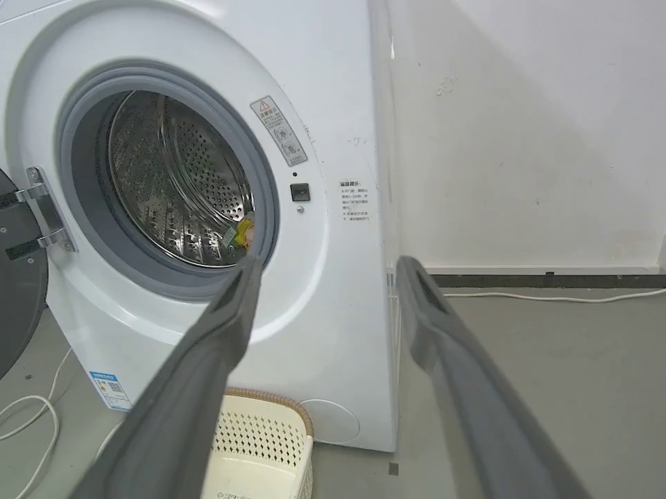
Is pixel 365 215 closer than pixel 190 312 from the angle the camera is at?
Yes

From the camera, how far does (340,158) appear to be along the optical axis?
362 millimetres

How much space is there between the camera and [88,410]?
2.464ft

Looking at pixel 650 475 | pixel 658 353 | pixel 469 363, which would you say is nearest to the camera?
pixel 469 363

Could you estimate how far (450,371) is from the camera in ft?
0.256

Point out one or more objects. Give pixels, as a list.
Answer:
- seal (243, 233)

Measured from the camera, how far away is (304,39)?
0.317 m

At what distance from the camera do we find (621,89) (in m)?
0.719

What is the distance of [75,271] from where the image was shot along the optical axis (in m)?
0.553

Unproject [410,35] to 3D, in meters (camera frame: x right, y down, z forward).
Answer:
(0.173, -0.480, 0.754)

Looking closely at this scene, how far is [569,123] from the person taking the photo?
76.7cm

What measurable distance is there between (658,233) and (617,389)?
0.435 m

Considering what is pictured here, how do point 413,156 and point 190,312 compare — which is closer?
point 190,312

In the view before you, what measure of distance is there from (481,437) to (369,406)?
510 mm

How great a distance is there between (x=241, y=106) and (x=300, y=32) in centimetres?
10.4

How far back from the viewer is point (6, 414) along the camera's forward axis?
76.2 centimetres

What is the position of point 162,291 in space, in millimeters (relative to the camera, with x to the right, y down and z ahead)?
(-275, 67, 537)

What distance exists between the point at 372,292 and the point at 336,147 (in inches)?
7.22
